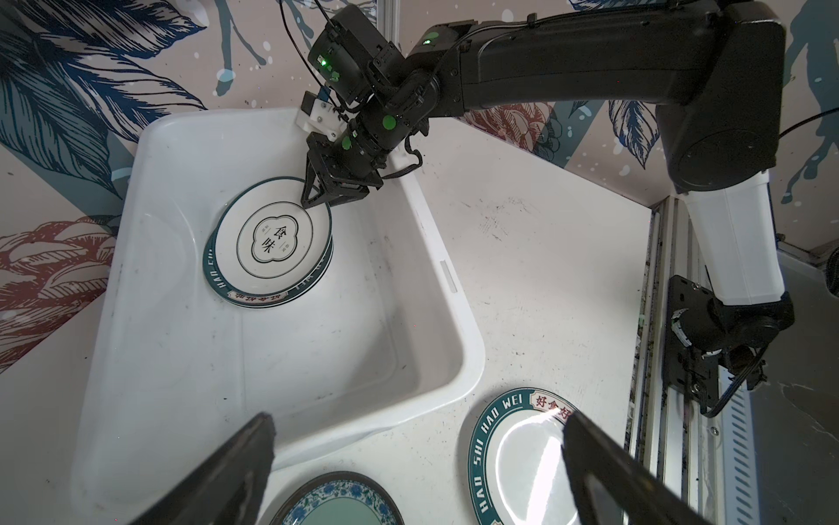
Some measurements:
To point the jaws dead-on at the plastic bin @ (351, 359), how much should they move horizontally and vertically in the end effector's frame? Left by 8.6 centimetres, down by 20.7 centimetres.
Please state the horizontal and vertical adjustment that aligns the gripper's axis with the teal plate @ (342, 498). Left by 8.0 centimetres, down by 27.6 centimetres.
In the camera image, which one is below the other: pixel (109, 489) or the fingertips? Pixel (109, 489).
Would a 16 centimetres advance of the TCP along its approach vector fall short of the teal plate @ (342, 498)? No.
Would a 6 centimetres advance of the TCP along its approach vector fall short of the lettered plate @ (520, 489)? Yes.
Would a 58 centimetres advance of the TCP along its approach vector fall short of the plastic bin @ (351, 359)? No.
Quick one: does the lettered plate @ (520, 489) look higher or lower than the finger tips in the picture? Lower.
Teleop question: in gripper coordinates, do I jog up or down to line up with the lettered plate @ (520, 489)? Down.
